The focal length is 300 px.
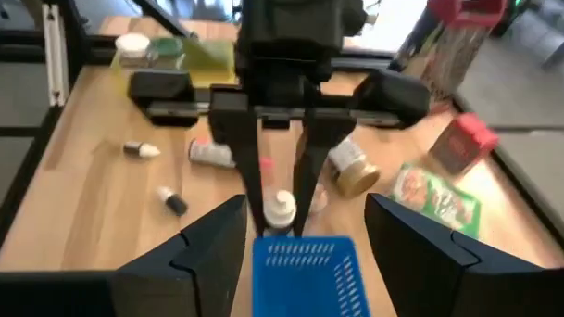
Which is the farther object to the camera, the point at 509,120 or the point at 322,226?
the point at 509,120

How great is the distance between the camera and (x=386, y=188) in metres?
0.462

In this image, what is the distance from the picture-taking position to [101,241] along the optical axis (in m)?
0.349

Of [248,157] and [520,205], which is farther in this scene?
[520,205]

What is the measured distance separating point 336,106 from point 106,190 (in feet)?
1.102

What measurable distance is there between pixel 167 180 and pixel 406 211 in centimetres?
38.2

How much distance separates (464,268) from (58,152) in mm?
502

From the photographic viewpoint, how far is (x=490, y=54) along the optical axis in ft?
9.336

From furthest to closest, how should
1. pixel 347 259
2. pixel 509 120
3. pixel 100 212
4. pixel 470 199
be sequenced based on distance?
pixel 509 120
pixel 470 199
pixel 100 212
pixel 347 259

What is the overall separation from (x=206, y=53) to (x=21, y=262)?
38.7cm

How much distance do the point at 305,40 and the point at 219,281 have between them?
0.370 ft

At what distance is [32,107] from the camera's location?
46.5 centimetres

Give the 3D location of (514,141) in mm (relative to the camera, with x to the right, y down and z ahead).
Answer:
(1587, -117, 2021)

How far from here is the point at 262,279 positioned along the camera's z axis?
13.67 inches

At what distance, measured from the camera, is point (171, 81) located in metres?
0.177

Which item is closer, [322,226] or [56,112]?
[322,226]

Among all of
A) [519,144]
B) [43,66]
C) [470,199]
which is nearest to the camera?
[470,199]

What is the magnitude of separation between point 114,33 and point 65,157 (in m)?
0.316

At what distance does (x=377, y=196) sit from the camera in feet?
0.330

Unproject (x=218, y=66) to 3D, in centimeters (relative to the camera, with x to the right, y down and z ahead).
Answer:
(-11.0, -15.9, 51.9)

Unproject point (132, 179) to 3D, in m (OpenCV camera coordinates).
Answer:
(-0.203, 0.028, 0.409)

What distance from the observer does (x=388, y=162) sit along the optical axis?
49.9 centimetres

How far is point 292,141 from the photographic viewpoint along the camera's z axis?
50.0 cm
